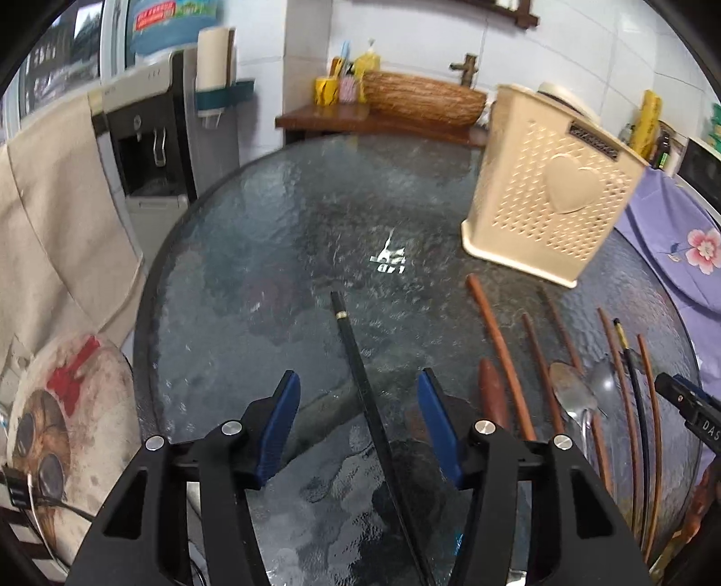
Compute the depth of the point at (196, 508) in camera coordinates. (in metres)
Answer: around 0.091 metres
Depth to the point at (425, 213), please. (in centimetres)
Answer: around 28.3 centimetres
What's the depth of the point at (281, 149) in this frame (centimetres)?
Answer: around 40.1 centimetres
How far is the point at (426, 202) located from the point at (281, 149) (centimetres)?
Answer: around 27.1 centimetres
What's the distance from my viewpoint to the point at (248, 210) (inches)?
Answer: around 10.3 inches
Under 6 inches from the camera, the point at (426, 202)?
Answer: no
